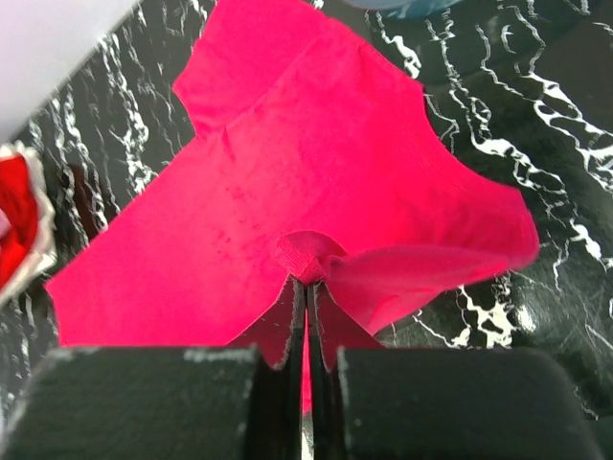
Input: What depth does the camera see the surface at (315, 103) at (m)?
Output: 0.412 m
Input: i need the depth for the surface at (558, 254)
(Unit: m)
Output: 0.306 m
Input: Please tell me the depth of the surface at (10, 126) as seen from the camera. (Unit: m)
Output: 0.708 m
